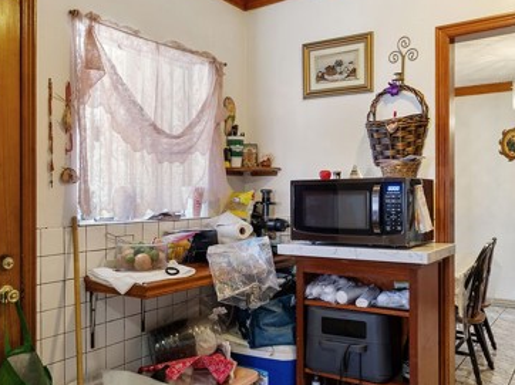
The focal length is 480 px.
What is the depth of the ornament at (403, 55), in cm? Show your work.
Opposite edges: (414, 47), (394, 79)
Physical span ≈ 19.4 cm
Apparent span = √((414 - 394)² + (79 - 47)²) = 38 px
Depth = focal length · physical span / apparent span = 480 · 19.4 / 38 = 245.1 cm
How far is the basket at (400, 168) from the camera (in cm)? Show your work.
Opposite edges: (377, 167), (420, 167)
Physical span ≈ 20.4 cm
Apparent span = 420 - 377 = 43 px
Depth = focal length · physical span / apparent span = 480 · 20.4 / 43 = 227.7 cm
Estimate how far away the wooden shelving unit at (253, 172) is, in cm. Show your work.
Opposite edges: (225, 170), (280, 170)
Physical span ≈ 34.1 cm
Apparent span = 280 - 225 = 55 px
Depth = focal length · physical span / apparent span = 480 · 34.1 / 55 = 297.6 cm
